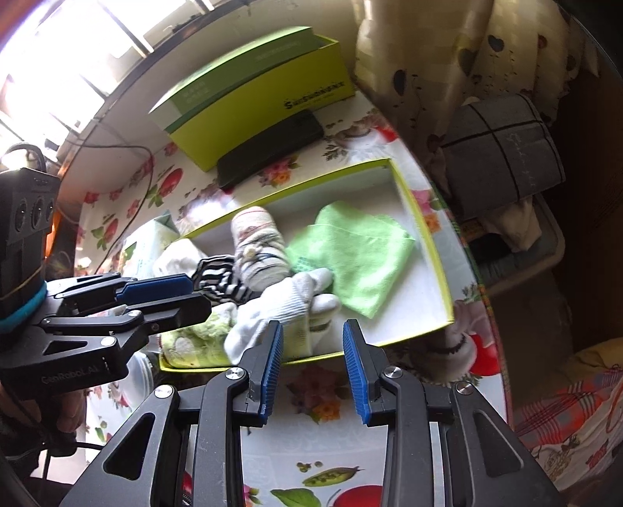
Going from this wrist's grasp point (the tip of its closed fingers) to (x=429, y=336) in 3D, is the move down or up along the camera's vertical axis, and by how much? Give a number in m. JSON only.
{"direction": "down", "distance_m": 0.021}

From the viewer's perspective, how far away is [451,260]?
17.6 cm

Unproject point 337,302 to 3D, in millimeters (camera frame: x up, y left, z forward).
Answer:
(-27, -19, 174)

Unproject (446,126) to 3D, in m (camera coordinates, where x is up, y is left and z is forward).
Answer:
(0.216, -0.211, 0.284)

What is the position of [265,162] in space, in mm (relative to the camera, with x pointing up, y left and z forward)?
(135, 60, 292)

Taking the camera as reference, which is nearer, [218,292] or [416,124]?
[218,292]

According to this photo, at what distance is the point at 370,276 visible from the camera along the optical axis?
0.642 feet

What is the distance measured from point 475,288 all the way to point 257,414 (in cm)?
18.0

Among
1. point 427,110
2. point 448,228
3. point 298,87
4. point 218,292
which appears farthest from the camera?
point 427,110

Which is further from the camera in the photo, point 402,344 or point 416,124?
point 416,124

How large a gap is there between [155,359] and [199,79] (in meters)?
0.345

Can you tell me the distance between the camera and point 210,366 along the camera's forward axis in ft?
0.662

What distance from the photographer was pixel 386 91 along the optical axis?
0.897 ft

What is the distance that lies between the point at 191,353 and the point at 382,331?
0.179m

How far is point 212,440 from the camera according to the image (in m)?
0.047

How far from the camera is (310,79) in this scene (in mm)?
260

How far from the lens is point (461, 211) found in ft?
1.320

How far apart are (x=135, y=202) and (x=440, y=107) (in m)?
0.629

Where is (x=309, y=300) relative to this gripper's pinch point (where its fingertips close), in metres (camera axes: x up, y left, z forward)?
(0.011, 0.002, 0.044)

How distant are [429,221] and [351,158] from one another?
119 mm

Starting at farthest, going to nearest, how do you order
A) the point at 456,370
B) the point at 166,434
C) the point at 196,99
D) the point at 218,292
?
1. the point at 196,99
2. the point at 218,292
3. the point at 456,370
4. the point at 166,434

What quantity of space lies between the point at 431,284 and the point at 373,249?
0.193 feet

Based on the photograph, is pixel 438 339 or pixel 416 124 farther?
pixel 416 124

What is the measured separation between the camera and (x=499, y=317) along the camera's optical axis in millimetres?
538

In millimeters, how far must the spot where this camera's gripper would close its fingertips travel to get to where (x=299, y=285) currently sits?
54

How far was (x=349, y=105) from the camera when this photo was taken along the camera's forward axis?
29.2 centimetres

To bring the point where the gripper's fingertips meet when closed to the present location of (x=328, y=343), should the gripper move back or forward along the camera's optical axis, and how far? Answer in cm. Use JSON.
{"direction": "forward", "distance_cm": 6.1}
